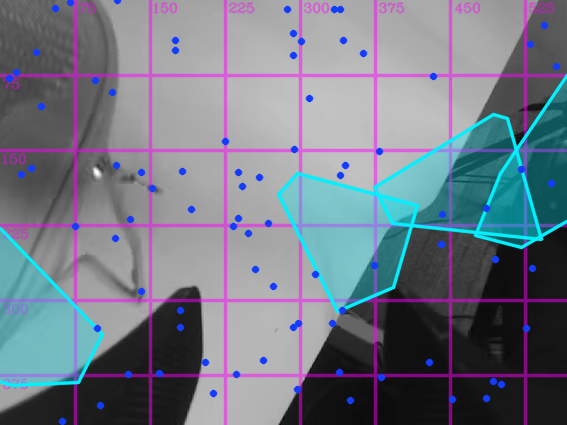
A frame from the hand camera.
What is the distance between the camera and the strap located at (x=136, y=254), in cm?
Roughly 28.7 cm.

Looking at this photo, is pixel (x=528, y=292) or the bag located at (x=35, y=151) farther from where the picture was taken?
Farther: pixel (x=528, y=292)

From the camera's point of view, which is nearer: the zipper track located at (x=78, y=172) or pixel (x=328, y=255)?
the zipper track located at (x=78, y=172)

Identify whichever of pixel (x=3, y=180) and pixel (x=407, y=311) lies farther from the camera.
Pixel (x=3, y=180) is further away.

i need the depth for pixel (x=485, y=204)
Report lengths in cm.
133.2 cm or so.

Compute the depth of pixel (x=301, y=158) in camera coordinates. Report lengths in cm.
I'd say 34.6 cm.

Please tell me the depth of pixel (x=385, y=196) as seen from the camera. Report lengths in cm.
Somewhere near 36.7 cm.

